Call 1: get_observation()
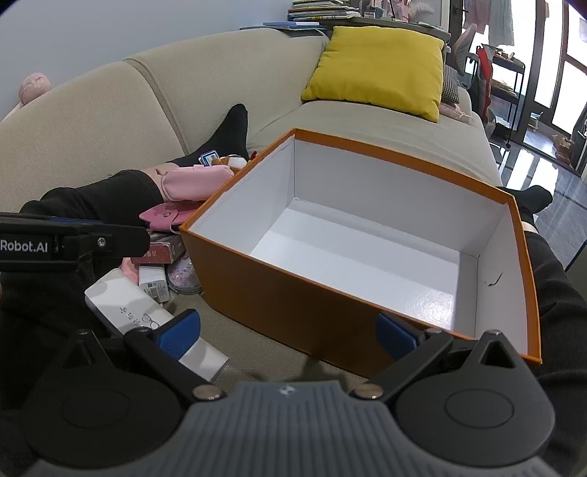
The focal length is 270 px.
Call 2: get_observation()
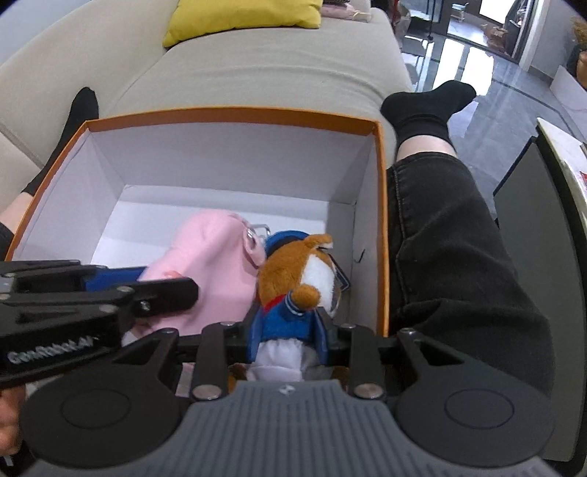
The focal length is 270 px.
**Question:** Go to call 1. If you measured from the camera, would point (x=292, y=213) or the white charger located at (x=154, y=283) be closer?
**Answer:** The nearer one is the white charger located at (x=154, y=283).

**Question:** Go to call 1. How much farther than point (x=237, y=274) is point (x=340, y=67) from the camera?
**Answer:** Close to 50.4cm.

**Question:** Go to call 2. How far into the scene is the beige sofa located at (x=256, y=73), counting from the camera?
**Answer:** The camera is 36.6cm from the beige sofa located at (x=256, y=73).

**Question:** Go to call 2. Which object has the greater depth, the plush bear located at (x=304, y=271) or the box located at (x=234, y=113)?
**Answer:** Probably the box.

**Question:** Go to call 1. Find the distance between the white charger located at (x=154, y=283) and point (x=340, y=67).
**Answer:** ~80.8cm

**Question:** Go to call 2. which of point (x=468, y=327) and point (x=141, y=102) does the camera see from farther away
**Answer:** Point (x=141, y=102) is the more distant one.

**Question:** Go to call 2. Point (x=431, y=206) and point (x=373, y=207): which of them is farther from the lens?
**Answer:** Probably point (x=431, y=206).

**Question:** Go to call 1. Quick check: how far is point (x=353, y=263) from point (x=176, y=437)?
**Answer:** Somewhere around 27.1cm.

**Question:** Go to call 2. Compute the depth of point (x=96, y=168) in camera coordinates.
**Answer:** Depth: 23.6cm.

